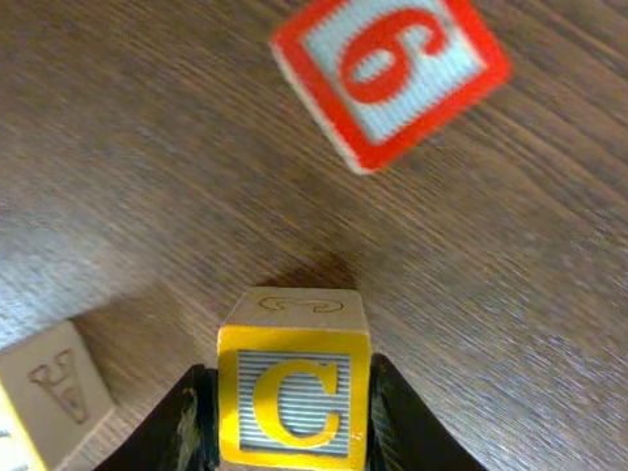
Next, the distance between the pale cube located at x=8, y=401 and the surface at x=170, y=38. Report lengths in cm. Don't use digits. Nine centimetres
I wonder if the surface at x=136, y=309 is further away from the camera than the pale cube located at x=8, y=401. Yep
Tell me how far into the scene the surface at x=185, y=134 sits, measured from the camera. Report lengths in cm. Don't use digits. Eleven centimetres
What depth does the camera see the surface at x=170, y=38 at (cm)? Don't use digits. Ten centimetres
